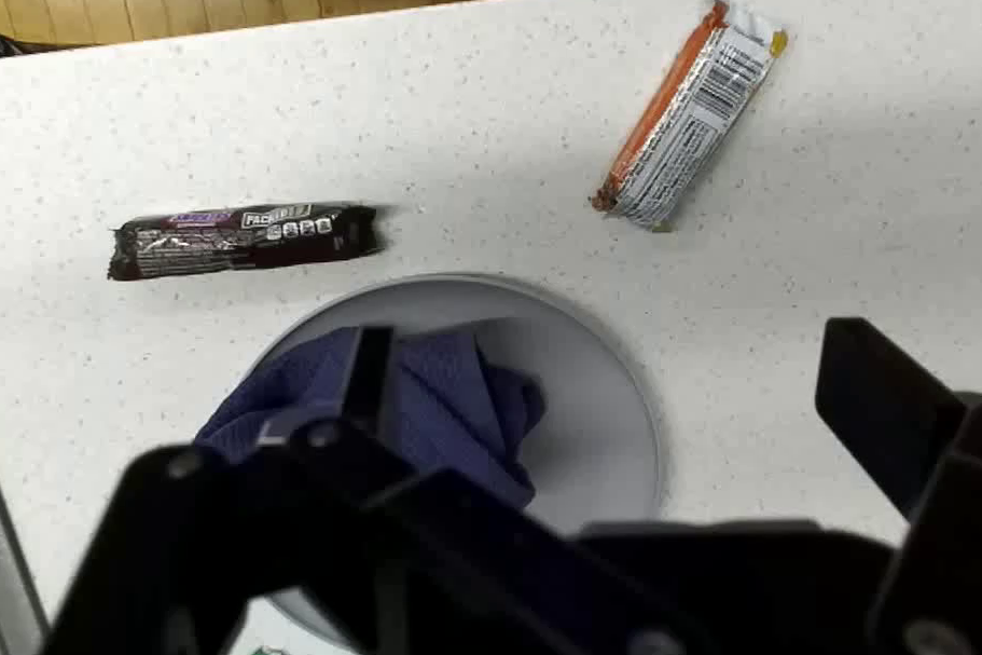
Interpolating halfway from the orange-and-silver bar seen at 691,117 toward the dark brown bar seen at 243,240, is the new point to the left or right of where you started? Left
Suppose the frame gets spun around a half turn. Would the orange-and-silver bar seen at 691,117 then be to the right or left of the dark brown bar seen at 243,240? Left
